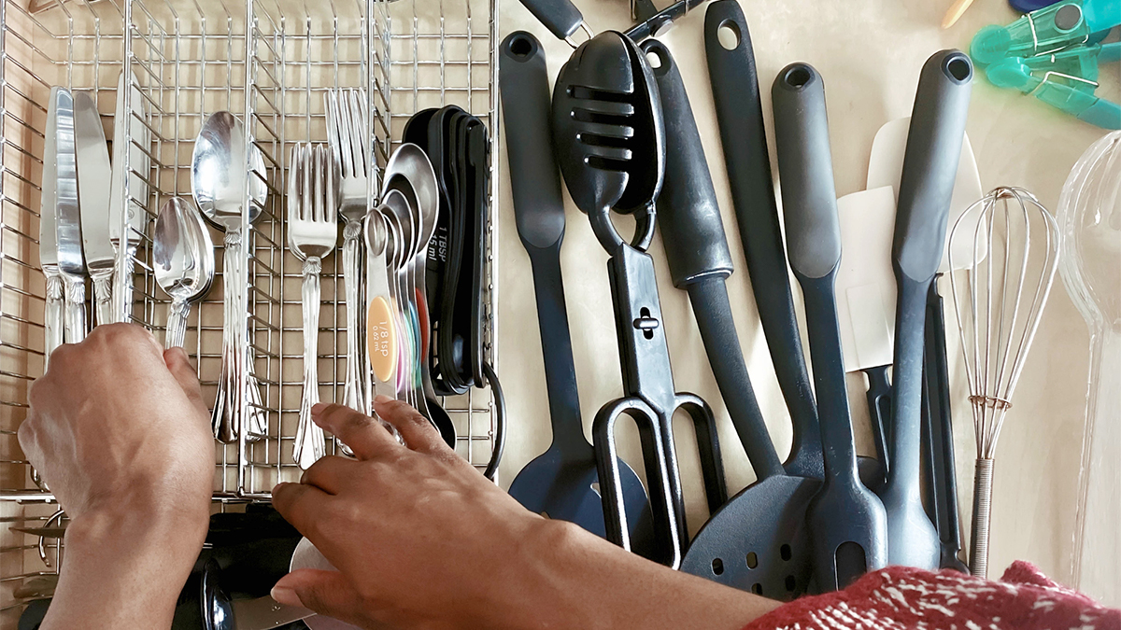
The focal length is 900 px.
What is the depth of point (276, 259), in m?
0.499
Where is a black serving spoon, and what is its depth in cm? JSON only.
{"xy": [544, 238], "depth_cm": 49.4}
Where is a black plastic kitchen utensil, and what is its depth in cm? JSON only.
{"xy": [629, 184], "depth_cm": 48.3}
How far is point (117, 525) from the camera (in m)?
0.386
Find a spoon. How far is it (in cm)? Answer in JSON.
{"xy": [226, 215], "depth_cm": 48.1}
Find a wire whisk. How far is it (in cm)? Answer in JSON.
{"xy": [997, 318], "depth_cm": 51.4}
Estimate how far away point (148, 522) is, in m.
0.387
